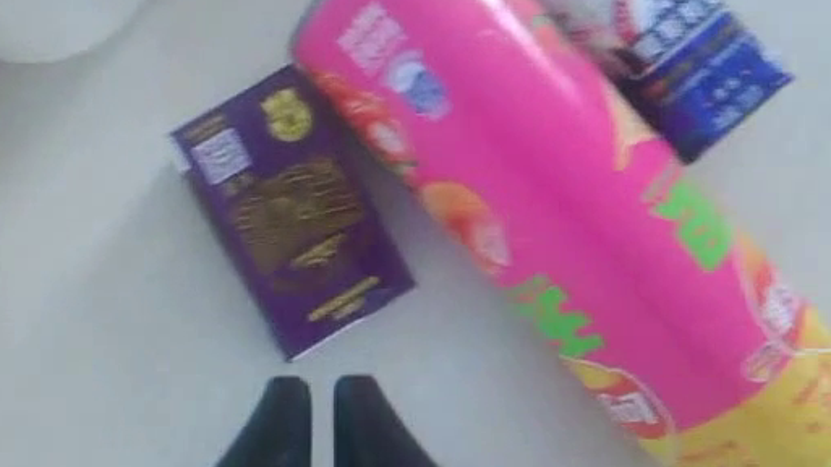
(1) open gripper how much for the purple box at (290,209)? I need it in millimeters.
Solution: About 49 millimeters, judging by the image.
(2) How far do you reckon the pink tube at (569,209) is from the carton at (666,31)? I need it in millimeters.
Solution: It's about 69 millimeters.
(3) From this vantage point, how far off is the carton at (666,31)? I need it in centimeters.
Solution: That's 25.1 centimeters.
